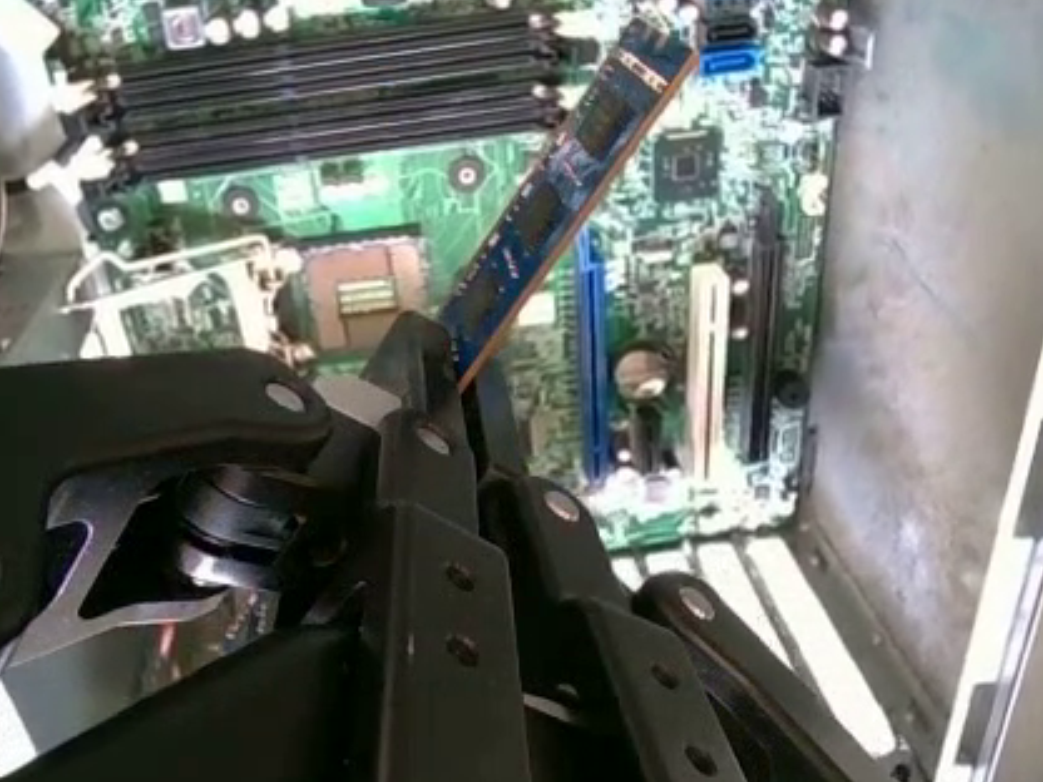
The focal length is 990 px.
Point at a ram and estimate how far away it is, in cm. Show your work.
Pixel: (565, 194)
Edges: (453, 341), (665, 40)
Span in the image = √((665 - 453)² + (341 - 40)²) = 368 px
Actual span ≈ 5.4 cm
Distance = focal length · actual span / span in the image = 990 · 5.4 / 368 = 14.5 cm
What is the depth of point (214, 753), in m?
0.071
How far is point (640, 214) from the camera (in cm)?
33.3
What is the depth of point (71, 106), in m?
0.291
